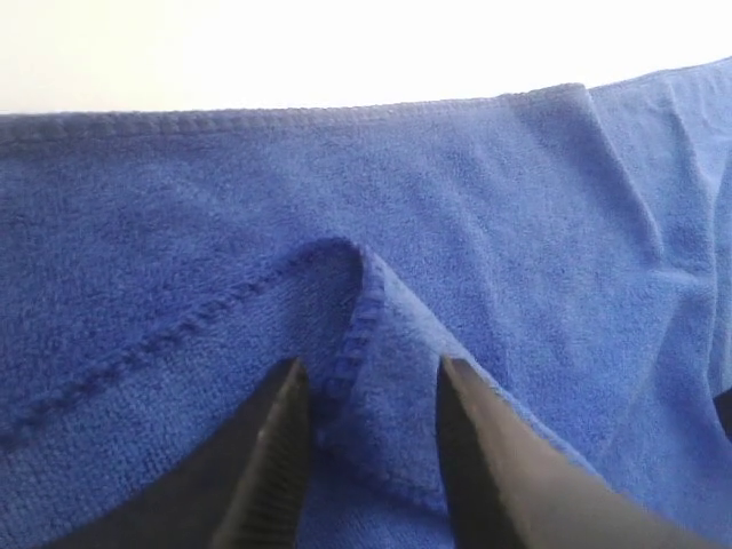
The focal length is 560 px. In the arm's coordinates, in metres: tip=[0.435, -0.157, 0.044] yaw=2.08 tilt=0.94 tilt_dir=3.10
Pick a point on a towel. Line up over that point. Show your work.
Towel: pixel (378, 344)
Where the gripper would land: (354, 402)
Error right in the picture ≈ 0.004 m
Error up in the picture ≈ 0.013 m
Picture right, in the arm's axes = (cos(yaw), sin(yaw)) = (cos(2.08), sin(2.08)) = (-0.487, 0.873)
Picture up, in the arm's axes = (-sin(yaw), cos(yaw)) = (-0.873, -0.487)
Move = error right × picture right + error up × picture up = 0.004 × (-0.487, 0.873) + 0.013 × (-0.873, -0.487) = (-0.013, -0.003) m
New position = tip + move = (0.435, -0.157) + (-0.013, -0.003) = (0.422, -0.160) m
Length of the move = √((-0.013)² + (-0.003)²) = 0.013 m
Lined up to begin with (within 0.02 m)? 0.013 < 0.02, so yes
